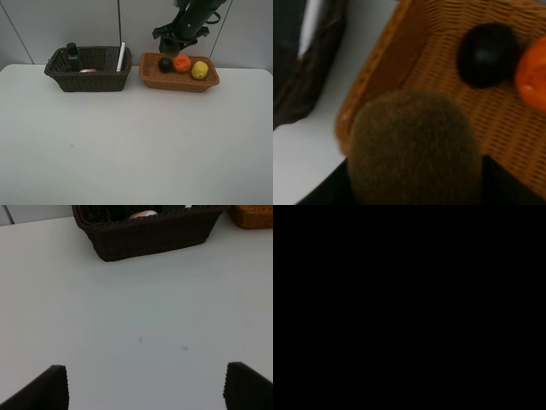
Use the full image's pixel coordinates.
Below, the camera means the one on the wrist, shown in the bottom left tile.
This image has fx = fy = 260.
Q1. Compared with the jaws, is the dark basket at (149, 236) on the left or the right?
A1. right

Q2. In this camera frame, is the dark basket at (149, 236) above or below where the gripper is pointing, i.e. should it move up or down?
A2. up

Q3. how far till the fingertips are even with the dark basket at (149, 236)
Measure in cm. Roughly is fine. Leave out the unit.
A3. 39

